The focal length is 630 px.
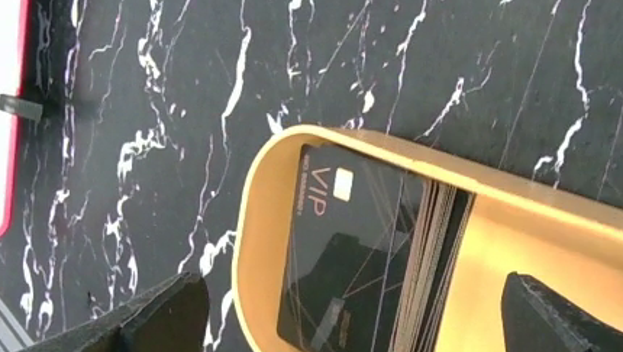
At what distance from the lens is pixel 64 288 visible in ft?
1.668

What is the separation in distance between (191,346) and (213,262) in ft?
0.744

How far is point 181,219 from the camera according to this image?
38.1 centimetres

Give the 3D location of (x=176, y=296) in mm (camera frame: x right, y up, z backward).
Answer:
(-27, -24, -128)

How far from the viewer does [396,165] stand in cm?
22.0

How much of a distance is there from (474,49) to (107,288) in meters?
0.326

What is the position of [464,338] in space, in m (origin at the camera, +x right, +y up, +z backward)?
(0.059, -0.062, -0.233)

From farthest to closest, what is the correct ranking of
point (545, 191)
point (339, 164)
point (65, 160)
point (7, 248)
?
point (7, 248), point (65, 160), point (339, 164), point (545, 191)

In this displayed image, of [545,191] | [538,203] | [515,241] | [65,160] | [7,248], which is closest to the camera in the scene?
[538,203]

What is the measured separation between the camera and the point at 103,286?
45.9cm

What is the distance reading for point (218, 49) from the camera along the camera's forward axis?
13.78 inches

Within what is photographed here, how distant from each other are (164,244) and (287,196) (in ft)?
0.513

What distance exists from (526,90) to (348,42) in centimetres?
9.1

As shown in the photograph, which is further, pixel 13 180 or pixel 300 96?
pixel 13 180

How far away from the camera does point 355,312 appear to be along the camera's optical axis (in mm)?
236

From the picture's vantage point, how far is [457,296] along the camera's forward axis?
23.4 centimetres

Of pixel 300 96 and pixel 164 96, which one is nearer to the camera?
pixel 300 96

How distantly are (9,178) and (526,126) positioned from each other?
1.429 ft

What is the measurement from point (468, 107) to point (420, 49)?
3.3 centimetres

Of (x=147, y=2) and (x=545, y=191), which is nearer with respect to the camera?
(x=545, y=191)

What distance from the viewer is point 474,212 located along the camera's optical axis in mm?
228

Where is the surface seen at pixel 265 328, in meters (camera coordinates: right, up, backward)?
(-0.019, -0.065, -0.269)

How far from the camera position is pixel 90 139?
0.464 metres
